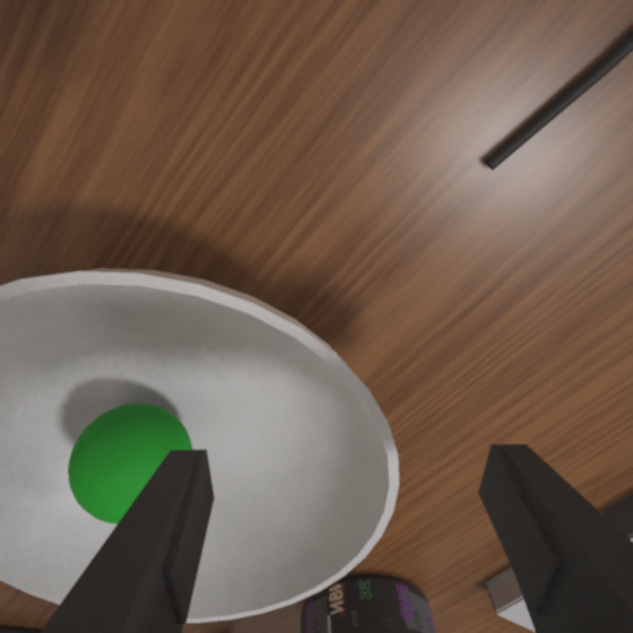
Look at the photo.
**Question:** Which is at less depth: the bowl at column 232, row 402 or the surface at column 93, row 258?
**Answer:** the surface at column 93, row 258

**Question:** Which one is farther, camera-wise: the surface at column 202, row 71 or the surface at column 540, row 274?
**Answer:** the surface at column 540, row 274

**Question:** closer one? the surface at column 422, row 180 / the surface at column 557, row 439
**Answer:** the surface at column 422, row 180

